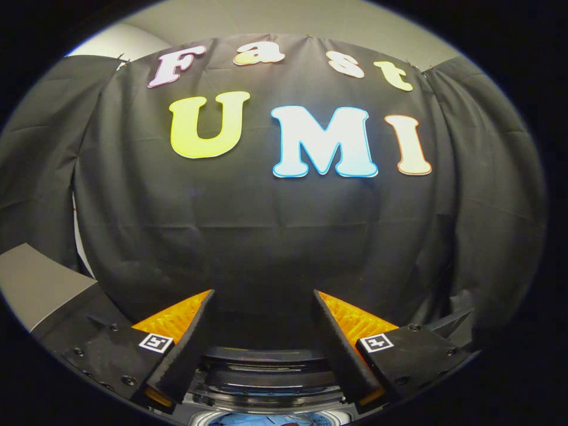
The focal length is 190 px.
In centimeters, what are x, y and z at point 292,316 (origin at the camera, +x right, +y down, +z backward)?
(4.2, 46.9, -66.9)

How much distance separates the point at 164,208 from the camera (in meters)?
0.61

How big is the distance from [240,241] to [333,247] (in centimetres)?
31.8

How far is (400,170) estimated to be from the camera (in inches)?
23.79

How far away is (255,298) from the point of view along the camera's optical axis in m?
0.66

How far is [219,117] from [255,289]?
0.74m

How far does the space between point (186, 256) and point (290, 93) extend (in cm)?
80.1

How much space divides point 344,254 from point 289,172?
37.3cm

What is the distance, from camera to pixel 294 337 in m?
0.68

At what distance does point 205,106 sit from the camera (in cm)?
59.1

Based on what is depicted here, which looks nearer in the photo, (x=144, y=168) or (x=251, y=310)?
(x=144, y=168)

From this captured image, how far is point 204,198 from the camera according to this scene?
2.052 ft

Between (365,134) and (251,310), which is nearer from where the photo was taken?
(365,134)

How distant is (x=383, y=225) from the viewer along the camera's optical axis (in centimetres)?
63.0

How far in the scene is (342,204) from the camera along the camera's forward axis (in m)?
0.62

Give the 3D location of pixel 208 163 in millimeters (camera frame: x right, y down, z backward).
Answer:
(-257, -199, -615)

